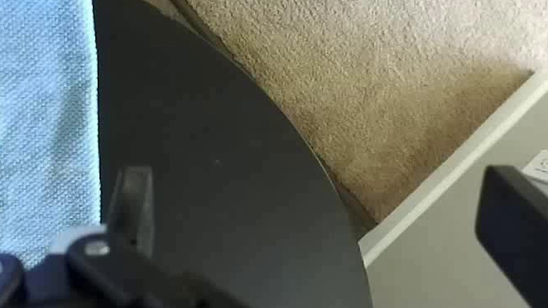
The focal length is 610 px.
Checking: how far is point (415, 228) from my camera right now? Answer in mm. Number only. 1501
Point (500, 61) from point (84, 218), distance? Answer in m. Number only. 1.335
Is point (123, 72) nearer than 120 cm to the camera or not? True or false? True
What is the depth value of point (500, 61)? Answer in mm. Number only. 1648
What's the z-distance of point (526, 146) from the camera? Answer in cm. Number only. 149.3
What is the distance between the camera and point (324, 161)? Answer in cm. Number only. 153.7
